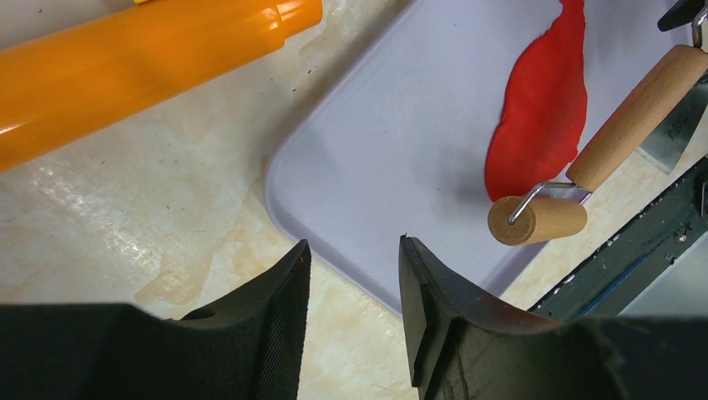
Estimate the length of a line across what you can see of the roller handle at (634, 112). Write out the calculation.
Physical span ≈ 2.3 cm
Edge pixels: (622, 102), (653, 129)
Span in the image = √((653 - 622)² + (129 - 102)²) = 41 px
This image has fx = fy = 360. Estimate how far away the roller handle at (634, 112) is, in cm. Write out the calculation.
Distance from the camera = focal length · physical span / span in the image = 360 · 2.3 / 41 = 20.2 cm
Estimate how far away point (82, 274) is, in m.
0.169
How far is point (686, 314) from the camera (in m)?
0.514
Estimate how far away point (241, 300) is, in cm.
8.5
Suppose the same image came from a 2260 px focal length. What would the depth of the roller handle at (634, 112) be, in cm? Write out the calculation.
Distance from the camera = focal length · physical span / span in the image = 2260 · 2.3 / 41 = 126.8 cm
